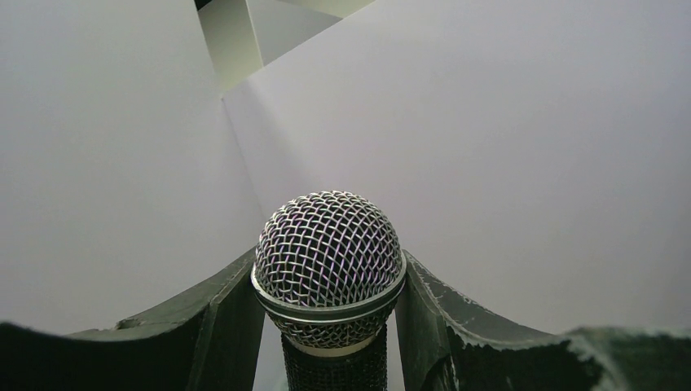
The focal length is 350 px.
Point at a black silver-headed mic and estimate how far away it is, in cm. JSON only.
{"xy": [329, 264], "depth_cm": 10.1}
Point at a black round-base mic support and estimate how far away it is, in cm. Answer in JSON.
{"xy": [354, 372], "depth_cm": 12.1}
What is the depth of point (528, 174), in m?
0.625
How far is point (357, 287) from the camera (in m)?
0.101
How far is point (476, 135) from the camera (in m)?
0.650
